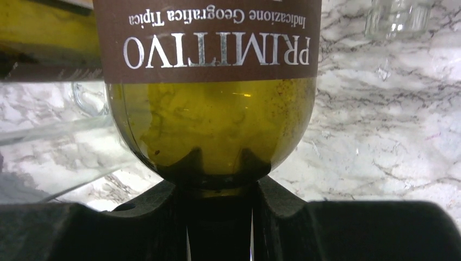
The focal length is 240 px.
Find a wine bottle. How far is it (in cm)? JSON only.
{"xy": [210, 64], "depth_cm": 6.7}
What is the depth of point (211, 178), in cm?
8.1
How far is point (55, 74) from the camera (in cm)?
14.7
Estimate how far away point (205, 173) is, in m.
0.079
